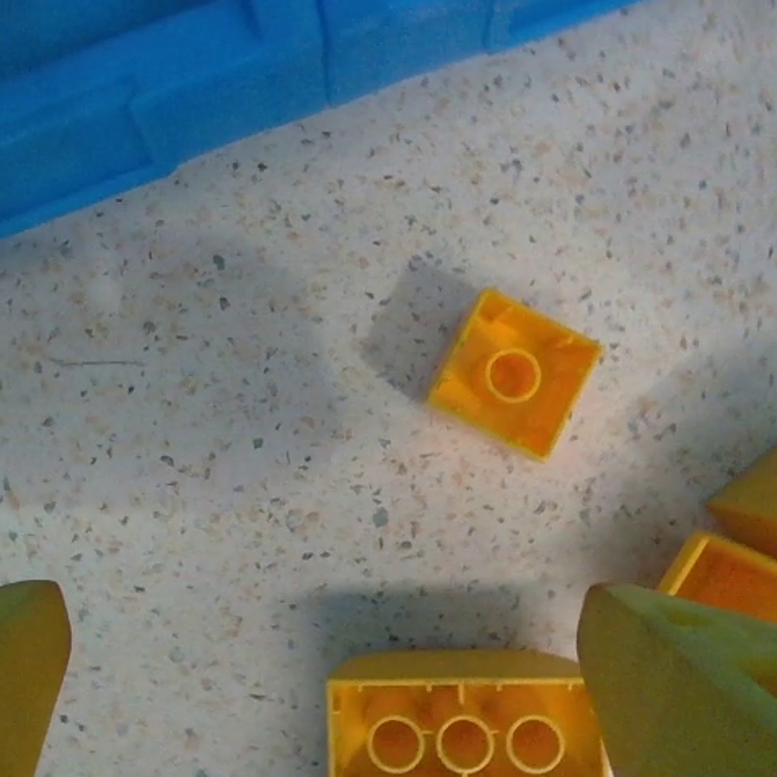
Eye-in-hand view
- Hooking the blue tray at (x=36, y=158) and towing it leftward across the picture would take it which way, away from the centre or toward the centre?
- Away from the centre.
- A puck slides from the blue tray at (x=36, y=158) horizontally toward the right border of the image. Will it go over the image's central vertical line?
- Yes.
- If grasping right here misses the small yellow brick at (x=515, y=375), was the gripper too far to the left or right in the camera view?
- Left.
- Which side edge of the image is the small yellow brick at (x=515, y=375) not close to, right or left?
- Left.
